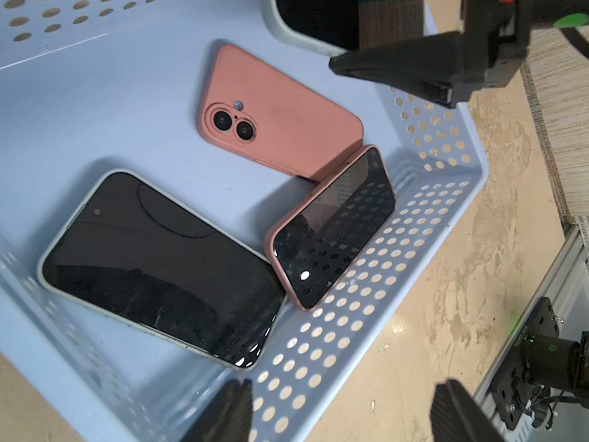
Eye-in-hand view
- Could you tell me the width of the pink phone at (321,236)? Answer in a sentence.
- That'd be about 2.7 inches.
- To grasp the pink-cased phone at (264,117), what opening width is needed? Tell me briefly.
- About 2.9 inches across.
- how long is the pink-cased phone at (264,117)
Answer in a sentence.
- I'd say 4.9 inches.
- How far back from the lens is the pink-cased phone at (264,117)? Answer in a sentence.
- I'd say 10.8 inches.
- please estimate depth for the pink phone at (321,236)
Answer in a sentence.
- Its depth is about 11.3 inches.
